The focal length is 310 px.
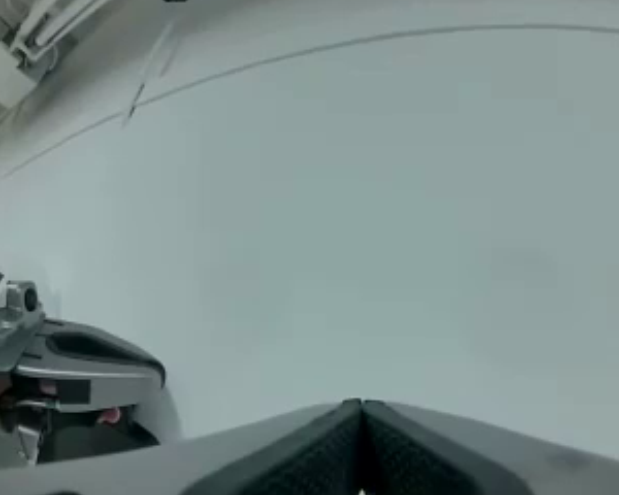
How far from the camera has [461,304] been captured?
538mm

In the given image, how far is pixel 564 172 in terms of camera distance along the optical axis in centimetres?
51.8

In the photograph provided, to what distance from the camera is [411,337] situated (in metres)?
0.561

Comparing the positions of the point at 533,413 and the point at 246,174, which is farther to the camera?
the point at 246,174

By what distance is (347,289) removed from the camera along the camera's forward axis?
2.116ft

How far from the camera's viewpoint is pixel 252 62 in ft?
3.414

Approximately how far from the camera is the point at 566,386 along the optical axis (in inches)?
16.04

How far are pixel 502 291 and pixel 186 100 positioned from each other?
1238 mm

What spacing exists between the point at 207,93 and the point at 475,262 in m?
1.074

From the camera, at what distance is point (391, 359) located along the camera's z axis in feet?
1.850

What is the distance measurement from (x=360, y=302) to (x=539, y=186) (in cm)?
45.3

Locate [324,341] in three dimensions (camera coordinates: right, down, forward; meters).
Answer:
(0.029, 0.196, 0.633)

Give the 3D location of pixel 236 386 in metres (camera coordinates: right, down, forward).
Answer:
(-0.177, 0.320, 0.689)

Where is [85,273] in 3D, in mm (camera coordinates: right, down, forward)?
(-854, 90, 1088)

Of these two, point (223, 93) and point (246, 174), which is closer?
point (246, 174)

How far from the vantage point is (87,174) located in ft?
4.384

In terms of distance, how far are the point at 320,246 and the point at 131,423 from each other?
25.51 inches

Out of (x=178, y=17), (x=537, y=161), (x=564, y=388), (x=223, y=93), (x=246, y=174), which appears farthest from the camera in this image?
(x=178, y=17)

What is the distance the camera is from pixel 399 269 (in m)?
0.611

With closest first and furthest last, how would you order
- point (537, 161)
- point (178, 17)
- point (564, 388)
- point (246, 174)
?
point (564, 388) < point (537, 161) < point (246, 174) < point (178, 17)

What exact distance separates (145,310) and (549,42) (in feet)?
4.546

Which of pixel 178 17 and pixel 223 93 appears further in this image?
pixel 178 17

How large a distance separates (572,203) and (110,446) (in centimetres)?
120.4
